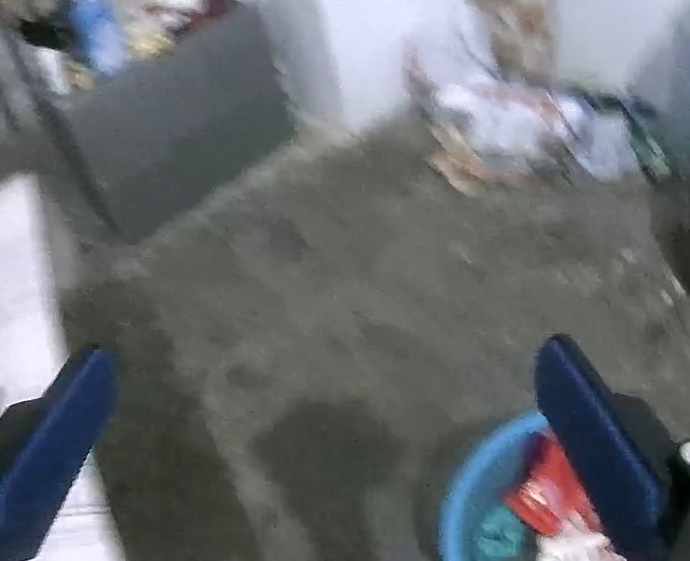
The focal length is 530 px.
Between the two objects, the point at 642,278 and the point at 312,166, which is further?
the point at 312,166

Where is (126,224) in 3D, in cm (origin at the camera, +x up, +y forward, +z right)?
(12.2, 117.5, -51.6)

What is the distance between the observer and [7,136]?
6.875 ft

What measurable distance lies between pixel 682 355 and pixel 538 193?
1.591ft

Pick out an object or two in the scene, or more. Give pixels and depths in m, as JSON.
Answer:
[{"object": "grey cabinet", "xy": [171, 115], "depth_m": 1.122}, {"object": "blue trash bin", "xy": [465, 544], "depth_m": 0.471}]

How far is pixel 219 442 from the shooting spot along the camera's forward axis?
2.658 feet

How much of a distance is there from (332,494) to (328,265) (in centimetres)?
47.9

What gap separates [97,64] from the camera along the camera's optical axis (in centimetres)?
97.7

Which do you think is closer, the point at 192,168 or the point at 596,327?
the point at 596,327

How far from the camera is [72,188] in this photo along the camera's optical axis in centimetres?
153.5

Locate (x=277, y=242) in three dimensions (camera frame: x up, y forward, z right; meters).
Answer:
(0.081, 1.137, -0.146)

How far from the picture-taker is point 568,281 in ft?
2.921

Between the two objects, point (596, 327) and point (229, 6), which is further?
point (229, 6)

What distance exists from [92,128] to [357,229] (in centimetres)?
61.0

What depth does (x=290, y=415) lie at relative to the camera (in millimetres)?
825

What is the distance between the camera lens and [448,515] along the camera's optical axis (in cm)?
45.5

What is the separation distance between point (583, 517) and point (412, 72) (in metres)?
1.208

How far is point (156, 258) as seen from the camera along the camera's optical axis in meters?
1.190
